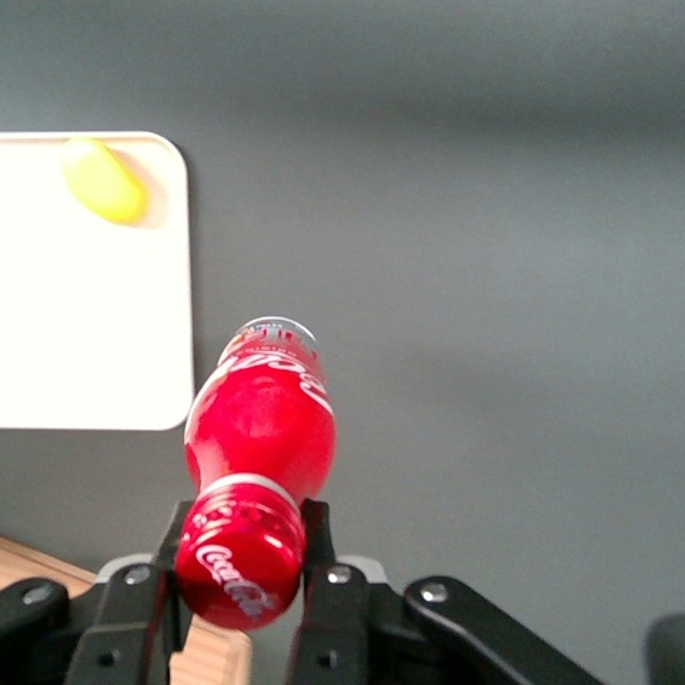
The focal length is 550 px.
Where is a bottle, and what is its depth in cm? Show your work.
Location: (261, 427)
Edges: (186, 454), (319, 490)
Size in pixels = sqrt((319 - 186)^2 + (490 - 454)^2) = 138 px
Physical size ≈ 4.2 cm
Depth = focal length * physical size / size in pixels = 550 * 4.2 / 138 = 16.7 cm
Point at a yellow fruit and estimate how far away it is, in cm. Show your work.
Location: (99, 179)
Edges: (64, 144), (138, 218)
Size in pixels = sqrt((138 - 64)^2 + (218 - 144)^2) = 105 px
Physical size ≈ 8.2 cm
Depth = focal length * physical size / size in pixels = 550 * 8.2 / 105 = 43.0 cm
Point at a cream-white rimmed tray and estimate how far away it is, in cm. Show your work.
Location: (13, 310)
Edges: (3, 134), (6, 426)
Size in pixels = sqrt((6 - 3)^2 + (426 - 134)^2) = 292 px
Physical size ≈ 26.7 cm
Depth = focal length * physical size / size in pixels = 550 * 26.7 / 292 = 50.3 cm
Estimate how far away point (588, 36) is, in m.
0.452
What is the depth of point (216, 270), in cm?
49.4
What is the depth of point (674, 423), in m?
0.512
